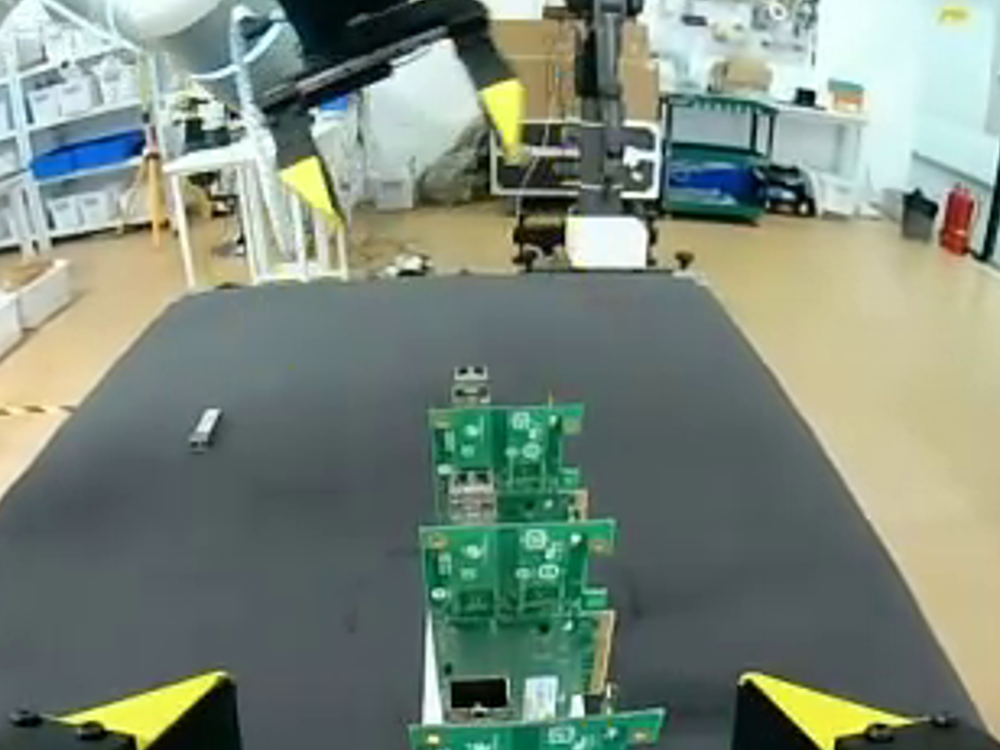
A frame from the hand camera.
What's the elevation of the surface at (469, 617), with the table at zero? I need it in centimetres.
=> about 10.1 centimetres
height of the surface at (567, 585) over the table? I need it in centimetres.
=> about 11.6 centimetres
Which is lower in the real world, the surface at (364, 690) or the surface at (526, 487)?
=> the surface at (364, 690)
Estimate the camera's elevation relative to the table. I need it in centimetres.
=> about 29.2 centimetres
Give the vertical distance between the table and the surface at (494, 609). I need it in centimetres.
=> about 10.5 centimetres
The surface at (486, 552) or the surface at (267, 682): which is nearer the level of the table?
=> the surface at (267, 682)
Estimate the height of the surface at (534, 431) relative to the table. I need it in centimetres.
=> about 13.4 centimetres
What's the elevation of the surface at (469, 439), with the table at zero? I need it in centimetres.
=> about 13.1 centimetres
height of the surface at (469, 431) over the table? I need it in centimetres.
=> about 13.5 centimetres
